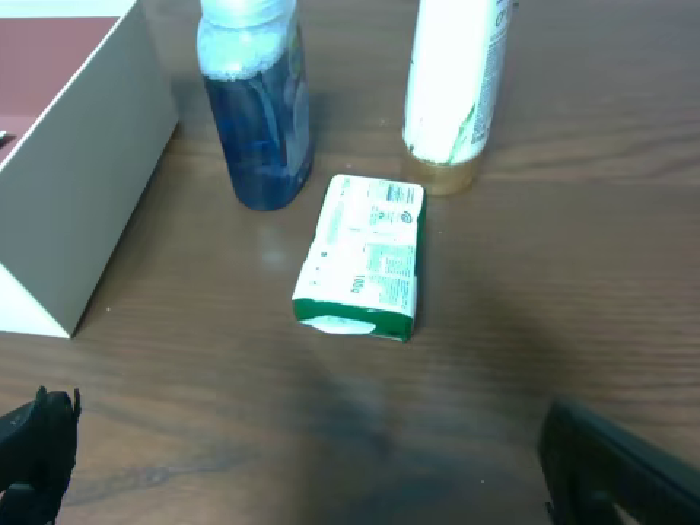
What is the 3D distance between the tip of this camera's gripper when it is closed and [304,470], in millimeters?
115

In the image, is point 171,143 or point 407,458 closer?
point 407,458

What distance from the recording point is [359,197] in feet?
0.835

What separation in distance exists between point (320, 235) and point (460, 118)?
0.095m

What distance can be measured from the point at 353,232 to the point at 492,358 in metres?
0.089

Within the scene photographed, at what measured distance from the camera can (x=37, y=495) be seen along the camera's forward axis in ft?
0.258

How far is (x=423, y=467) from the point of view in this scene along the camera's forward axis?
19.9cm

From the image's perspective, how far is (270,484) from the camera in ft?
0.632

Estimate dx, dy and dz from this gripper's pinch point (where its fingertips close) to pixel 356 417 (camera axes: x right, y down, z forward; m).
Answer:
(0.012, 0.034, 0.116)

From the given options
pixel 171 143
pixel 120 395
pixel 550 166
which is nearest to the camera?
pixel 120 395

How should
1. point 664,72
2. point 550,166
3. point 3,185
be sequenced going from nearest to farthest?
point 3,185 < point 550,166 < point 664,72

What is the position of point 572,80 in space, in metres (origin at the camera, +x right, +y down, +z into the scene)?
(0.164, -0.135, 0.366)

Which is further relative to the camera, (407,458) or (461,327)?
(461,327)

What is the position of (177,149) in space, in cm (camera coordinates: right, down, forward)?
(-12.3, -8.0, 32.5)

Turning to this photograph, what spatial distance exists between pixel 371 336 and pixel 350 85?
219 millimetres

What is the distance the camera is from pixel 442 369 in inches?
8.85

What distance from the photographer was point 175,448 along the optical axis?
0.201 m

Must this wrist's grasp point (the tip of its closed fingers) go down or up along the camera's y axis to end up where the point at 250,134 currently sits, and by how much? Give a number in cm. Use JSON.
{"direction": "up", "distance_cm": 10.1}

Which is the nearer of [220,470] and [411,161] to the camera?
[220,470]

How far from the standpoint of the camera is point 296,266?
261mm

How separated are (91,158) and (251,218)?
95 mm

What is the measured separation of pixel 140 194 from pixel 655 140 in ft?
1.097

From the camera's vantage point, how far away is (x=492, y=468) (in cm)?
19.9

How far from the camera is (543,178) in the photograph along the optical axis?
30.2cm

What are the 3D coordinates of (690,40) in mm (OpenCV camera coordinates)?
(267, -175, 396)

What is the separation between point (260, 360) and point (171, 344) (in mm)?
47

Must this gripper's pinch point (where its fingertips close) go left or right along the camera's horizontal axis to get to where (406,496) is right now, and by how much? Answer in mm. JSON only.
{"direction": "right", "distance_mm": 31}
